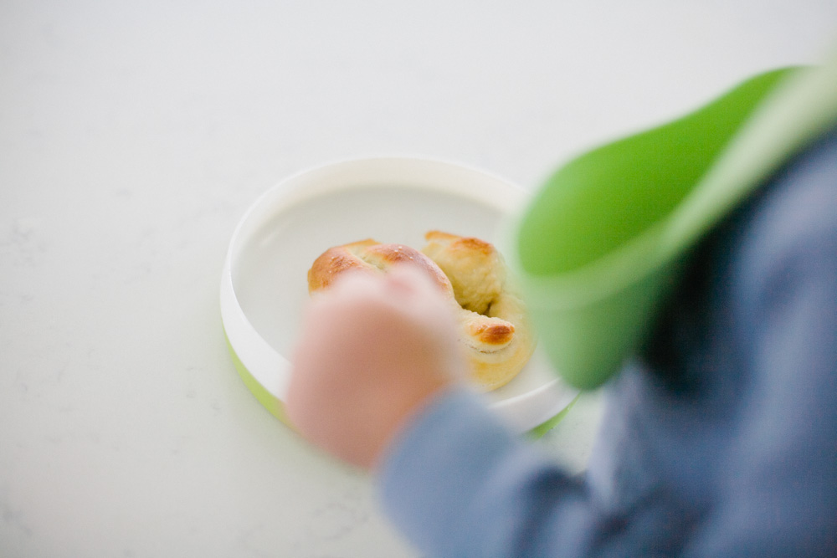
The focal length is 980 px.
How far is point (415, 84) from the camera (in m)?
0.67
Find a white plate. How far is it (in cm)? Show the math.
Position in the image: (346, 220)
Edge pixels: (228, 258), (497, 243)
Size in the image = sqrt((497 - 228)^2 + (258 - 243)^2) = 269 px
True size ≈ 14.2 cm
Distance from the camera = focal length * true size / size in the image = 980 * 14.2 / 269 = 51.7 cm
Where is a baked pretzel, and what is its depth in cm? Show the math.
Position in the image: (464, 289)
Edge pixels: (336, 246), (534, 343)
Size in the image = sqrt((534 - 336)^2 + (343 - 246)^2) = 220 px
True size ≈ 10.8 cm
Distance from the camera = focal length * true size / size in the image = 980 * 10.8 / 220 = 48.1 cm
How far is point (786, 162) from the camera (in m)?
0.29
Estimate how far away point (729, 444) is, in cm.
30.5
